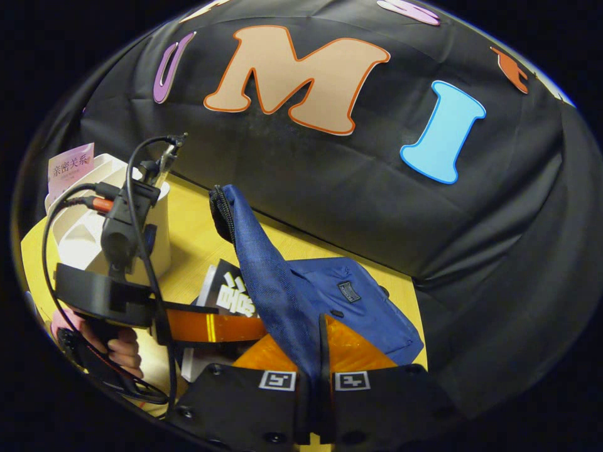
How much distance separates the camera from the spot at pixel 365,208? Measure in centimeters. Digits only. 50
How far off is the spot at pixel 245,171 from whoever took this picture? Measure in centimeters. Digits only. 52
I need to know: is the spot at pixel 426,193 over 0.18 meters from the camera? yes
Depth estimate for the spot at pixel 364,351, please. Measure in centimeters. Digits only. 8
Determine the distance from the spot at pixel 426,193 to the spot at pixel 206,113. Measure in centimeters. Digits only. 62
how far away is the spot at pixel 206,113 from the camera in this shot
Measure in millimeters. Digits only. 420
